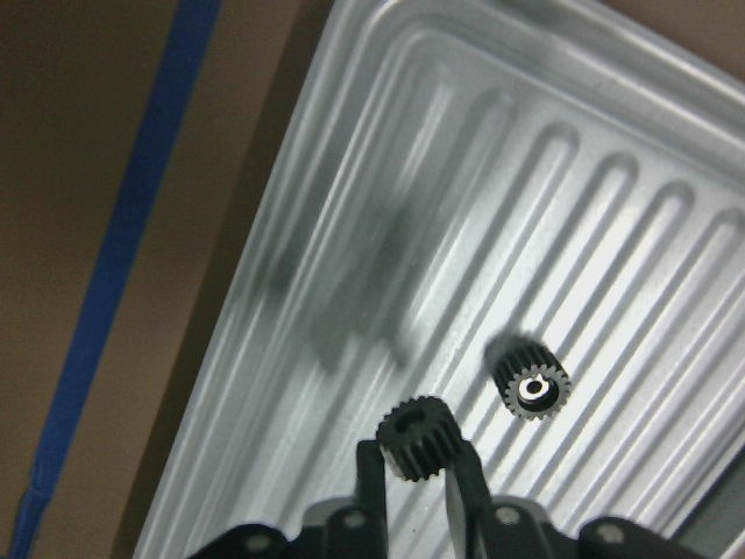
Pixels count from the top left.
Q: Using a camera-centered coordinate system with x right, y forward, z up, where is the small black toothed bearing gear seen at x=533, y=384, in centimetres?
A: 5.1, 17.3, -3.4
